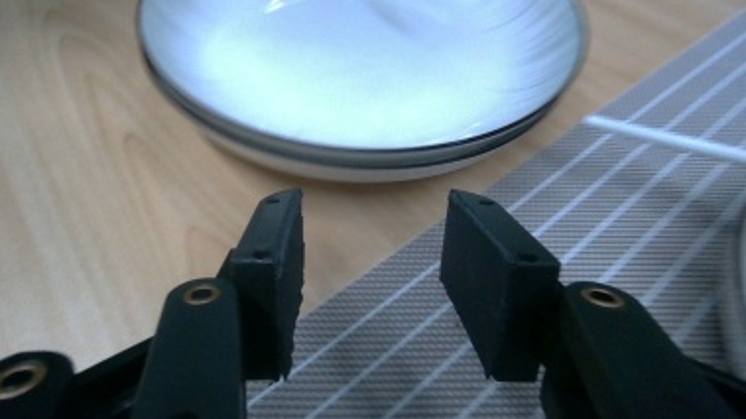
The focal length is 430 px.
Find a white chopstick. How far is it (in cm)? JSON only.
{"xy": [672, 140], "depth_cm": 13.6}
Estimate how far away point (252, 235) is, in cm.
8.2
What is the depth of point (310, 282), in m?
0.143
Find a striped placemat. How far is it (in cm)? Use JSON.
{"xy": [628, 205], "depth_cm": 16.4}
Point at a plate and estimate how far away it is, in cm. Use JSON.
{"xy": [357, 75], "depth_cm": 19.3}
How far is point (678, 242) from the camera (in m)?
0.154
